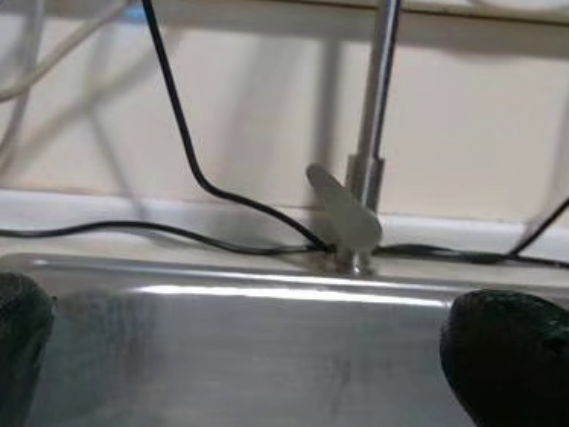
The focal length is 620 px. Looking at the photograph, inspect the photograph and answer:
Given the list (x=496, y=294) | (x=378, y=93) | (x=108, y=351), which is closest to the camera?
(x=496, y=294)

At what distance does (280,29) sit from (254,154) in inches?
3.87

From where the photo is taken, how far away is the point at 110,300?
384mm

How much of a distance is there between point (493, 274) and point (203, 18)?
0.992 ft

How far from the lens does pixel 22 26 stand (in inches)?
17.96

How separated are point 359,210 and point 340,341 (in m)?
0.09

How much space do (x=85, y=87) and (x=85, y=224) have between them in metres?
0.11

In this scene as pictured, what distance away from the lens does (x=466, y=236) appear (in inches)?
21.04

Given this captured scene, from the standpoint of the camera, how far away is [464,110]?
523mm

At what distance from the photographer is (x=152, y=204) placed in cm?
49.6

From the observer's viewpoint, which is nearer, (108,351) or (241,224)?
(108,351)

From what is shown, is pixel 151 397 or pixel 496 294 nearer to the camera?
pixel 496 294

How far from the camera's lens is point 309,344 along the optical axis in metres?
0.43

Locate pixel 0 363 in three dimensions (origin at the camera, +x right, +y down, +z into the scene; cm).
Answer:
(-3.6, 1.9, 7.3)

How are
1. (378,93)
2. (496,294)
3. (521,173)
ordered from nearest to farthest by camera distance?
(496,294)
(378,93)
(521,173)

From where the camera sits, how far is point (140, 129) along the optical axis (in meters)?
0.49

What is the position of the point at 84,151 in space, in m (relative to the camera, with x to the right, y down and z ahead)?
(-0.162, -0.051, 0.483)

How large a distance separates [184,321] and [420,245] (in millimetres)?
218

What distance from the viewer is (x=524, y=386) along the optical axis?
0.09 metres

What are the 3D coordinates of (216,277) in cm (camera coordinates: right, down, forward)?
(-4.7, 4.4, 41.9)

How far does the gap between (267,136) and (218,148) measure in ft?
0.13

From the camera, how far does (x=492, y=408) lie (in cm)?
9.3
